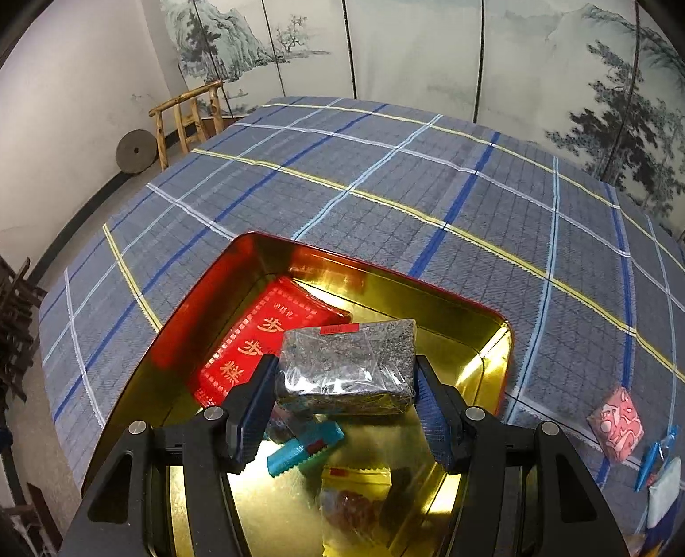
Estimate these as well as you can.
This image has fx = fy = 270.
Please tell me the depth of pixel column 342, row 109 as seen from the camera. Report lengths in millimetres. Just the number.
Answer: 431
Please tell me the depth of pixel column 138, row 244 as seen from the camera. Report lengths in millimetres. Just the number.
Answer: 270
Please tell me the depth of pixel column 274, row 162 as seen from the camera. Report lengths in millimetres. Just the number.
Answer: 327
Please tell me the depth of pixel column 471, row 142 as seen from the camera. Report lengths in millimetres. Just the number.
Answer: 322
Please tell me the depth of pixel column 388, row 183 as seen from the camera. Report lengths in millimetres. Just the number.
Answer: 269
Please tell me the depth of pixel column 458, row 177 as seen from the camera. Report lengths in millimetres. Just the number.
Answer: 268
